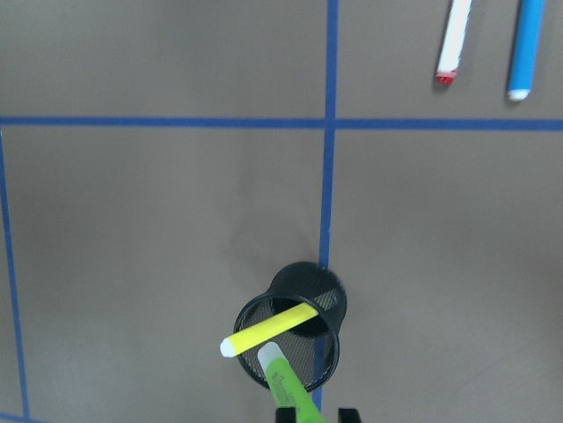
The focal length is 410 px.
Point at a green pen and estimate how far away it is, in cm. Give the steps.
Position in the image: (288, 391)
Edge pixels: (273, 397), (299, 380)
Size in pixels = √((299 − 273)² + (397 − 380)²) = 31 px
True size ≈ 1.6 cm
Distance from the camera = focal length × true size / size in pixels = 410 × 1.6 / 31 = 21.2 cm
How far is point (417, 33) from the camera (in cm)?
33.8
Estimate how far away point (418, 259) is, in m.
0.375
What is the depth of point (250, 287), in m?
0.425
